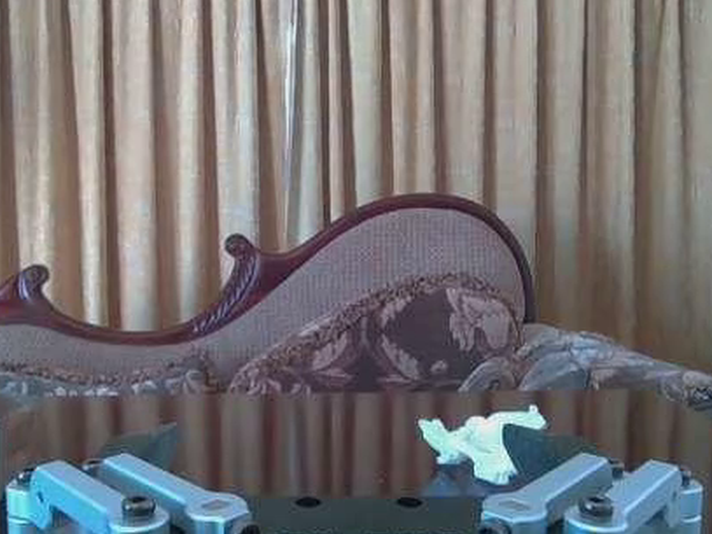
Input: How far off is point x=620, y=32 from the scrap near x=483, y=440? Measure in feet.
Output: 7.8
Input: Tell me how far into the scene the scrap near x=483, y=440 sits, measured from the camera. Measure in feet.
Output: 1.5
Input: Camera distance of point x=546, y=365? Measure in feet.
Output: 4.0
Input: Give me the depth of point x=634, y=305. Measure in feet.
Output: 8.1
